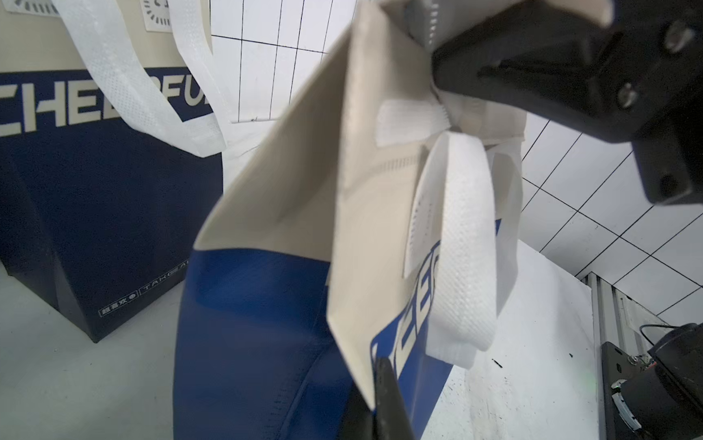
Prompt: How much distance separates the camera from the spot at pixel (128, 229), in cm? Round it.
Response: Approx. 20 cm

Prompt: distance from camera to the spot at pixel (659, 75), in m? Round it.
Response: Approx. 0.08 m

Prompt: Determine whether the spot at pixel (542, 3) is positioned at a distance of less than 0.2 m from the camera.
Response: Yes

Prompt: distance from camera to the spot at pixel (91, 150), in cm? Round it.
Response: Approx. 16 cm

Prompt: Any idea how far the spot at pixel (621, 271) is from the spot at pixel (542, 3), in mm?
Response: Approx. 667 mm

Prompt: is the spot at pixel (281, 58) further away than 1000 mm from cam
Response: No

